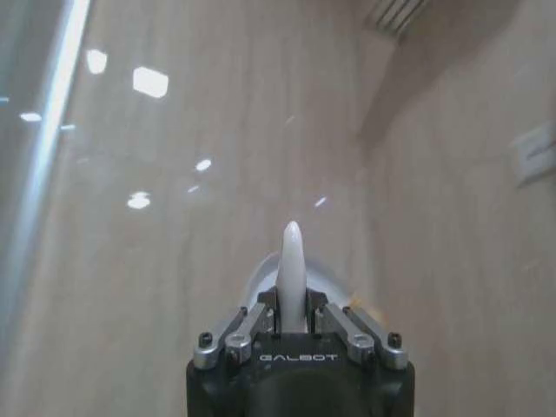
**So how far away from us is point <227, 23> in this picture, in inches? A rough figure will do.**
47

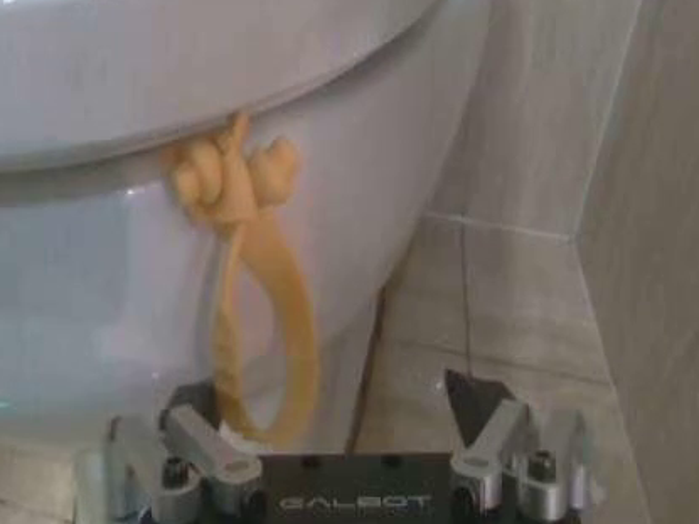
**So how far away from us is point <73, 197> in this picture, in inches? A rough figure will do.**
6

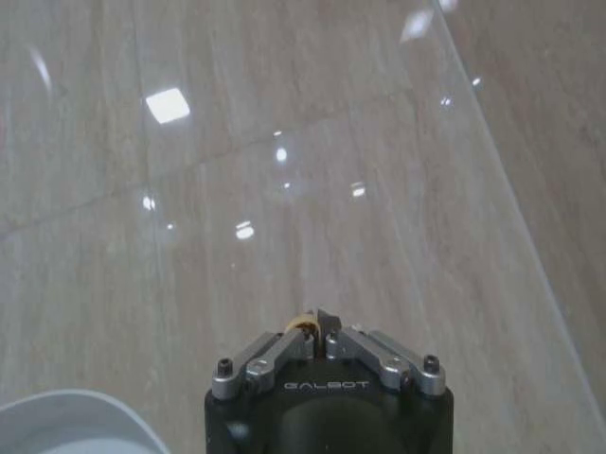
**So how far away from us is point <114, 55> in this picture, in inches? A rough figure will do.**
26

